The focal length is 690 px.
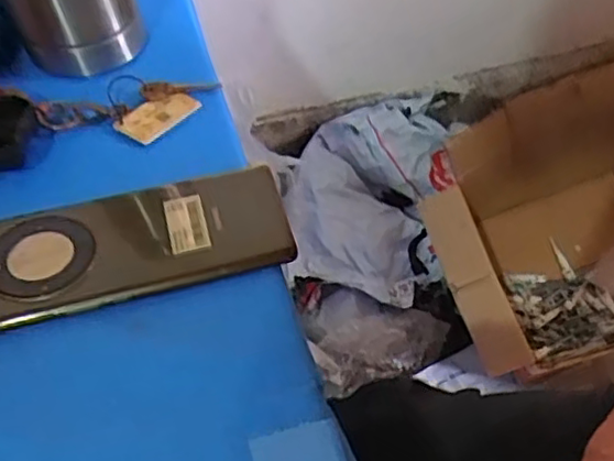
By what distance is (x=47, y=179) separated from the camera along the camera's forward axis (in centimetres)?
43.1

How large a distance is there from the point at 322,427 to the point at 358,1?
689 millimetres

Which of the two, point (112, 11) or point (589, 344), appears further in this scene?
point (589, 344)

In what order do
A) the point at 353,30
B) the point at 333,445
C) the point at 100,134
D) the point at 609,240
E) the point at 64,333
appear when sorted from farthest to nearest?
the point at 609,240 → the point at 353,30 → the point at 100,134 → the point at 64,333 → the point at 333,445

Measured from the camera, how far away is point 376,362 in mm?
997

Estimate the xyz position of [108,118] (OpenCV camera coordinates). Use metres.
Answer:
(-0.121, -0.068, 0.470)

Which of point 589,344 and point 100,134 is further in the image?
point 589,344

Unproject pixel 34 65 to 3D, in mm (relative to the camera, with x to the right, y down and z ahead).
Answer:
(-175, -105, 506)

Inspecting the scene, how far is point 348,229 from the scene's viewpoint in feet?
3.21

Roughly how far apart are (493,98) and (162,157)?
742mm

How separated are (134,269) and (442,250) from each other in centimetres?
55.8

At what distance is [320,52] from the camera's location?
931mm

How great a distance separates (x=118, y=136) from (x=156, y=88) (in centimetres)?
4.2

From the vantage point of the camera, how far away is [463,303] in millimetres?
858

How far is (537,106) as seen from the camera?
87.8cm

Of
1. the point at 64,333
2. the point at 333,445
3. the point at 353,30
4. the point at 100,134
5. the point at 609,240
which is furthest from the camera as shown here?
the point at 609,240

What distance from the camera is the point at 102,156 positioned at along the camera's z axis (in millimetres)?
447

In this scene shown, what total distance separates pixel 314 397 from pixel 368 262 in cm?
65.7

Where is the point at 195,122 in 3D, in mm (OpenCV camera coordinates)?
(-68, -67, 469)

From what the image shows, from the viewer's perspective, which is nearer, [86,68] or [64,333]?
[64,333]

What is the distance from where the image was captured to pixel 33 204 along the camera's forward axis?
1.383ft

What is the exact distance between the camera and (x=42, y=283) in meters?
0.38

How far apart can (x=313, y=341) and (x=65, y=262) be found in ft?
1.92
